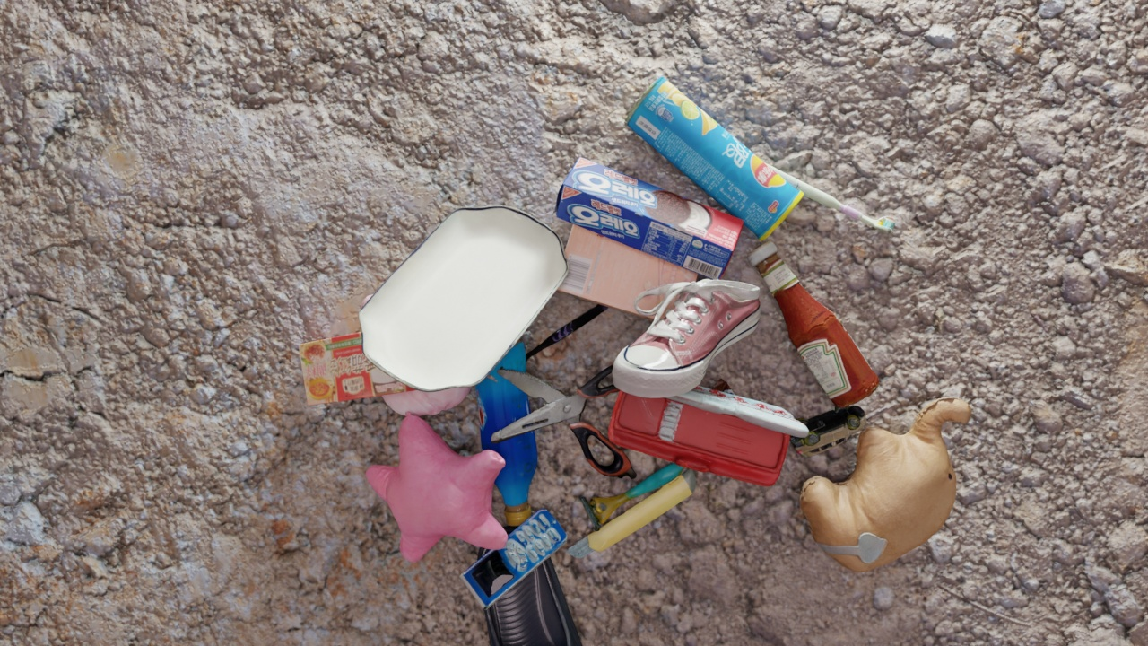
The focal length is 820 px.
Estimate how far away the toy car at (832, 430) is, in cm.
94.9
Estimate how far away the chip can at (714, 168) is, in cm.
93.9
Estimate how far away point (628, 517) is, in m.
0.960
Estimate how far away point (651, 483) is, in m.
0.948
